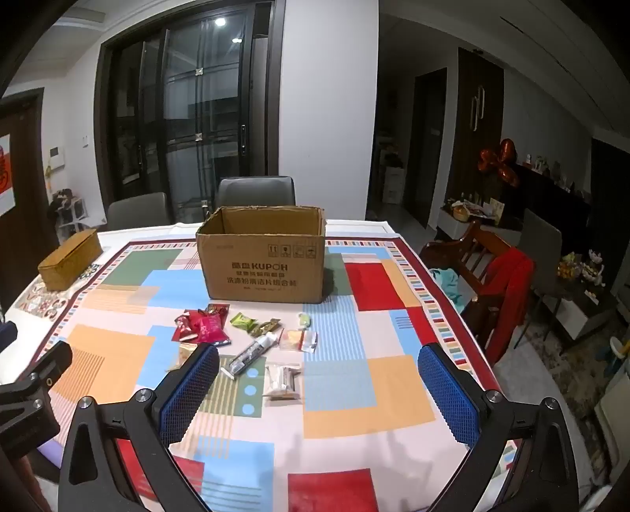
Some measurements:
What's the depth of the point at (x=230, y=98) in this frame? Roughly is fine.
Around 124 cm.

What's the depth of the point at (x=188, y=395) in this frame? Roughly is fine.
Around 7 cm.

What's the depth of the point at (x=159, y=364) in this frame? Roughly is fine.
Around 32 cm.

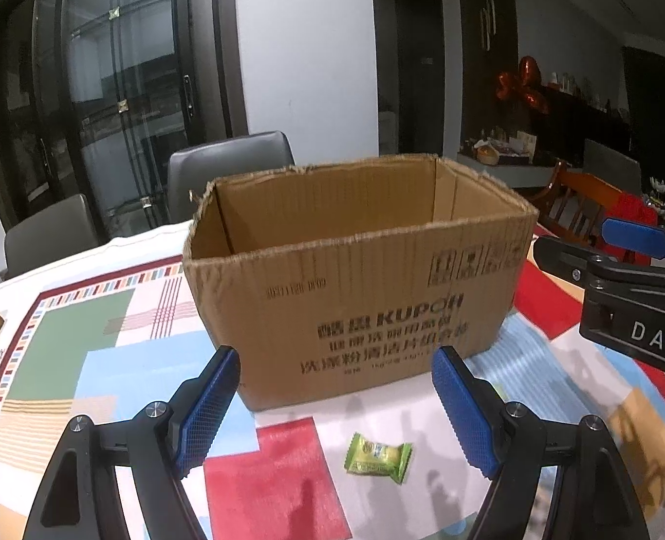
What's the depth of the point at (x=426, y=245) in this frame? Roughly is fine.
Around 16 cm.

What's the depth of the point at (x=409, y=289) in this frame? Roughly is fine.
Around 18 cm.

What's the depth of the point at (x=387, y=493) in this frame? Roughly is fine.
Around 16 cm.

